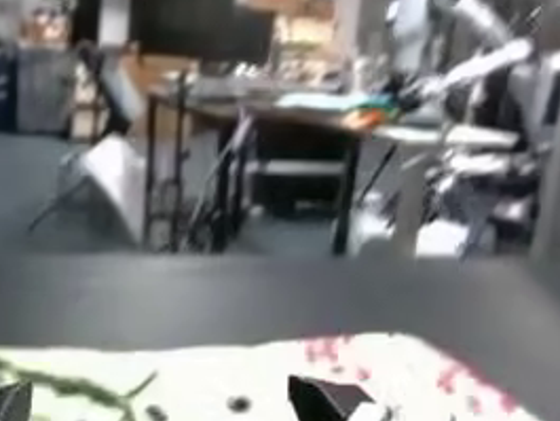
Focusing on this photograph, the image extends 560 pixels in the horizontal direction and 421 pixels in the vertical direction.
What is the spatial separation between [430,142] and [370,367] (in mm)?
1355

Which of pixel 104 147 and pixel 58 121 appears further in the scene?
pixel 58 121

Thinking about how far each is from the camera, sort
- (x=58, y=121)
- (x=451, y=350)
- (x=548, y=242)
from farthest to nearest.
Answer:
1. (x=58, y=121)
2. (x=548, y=242)
3. (x=451, y=350)

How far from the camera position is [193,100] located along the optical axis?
8.592ft

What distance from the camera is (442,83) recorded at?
2.828 meters

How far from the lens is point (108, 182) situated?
10.728 feet

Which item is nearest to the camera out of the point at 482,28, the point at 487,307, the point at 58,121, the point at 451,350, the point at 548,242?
the point at 451,350

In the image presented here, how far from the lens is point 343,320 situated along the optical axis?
1.959 feet

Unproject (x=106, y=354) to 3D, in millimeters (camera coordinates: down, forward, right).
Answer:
(103, 481, -124)

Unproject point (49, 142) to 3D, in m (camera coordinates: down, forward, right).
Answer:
(-0.586, 5.754, -1.980)

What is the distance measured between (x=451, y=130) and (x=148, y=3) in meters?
1.074

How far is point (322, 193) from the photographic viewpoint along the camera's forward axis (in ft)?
14.434

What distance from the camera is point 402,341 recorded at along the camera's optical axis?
0.504 m

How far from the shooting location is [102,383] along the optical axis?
1.321 feet

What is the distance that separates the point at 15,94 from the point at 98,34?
11.538 feet

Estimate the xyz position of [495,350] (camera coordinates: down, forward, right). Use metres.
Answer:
(0.109, 0.582, 0.163)

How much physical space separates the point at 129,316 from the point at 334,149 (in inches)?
154.37

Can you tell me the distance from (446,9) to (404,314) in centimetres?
249.2

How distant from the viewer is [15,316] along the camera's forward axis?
0.517 metres

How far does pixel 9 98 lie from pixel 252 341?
6.443 meters

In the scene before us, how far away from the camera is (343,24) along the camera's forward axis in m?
7.718

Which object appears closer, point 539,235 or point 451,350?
point 451,350
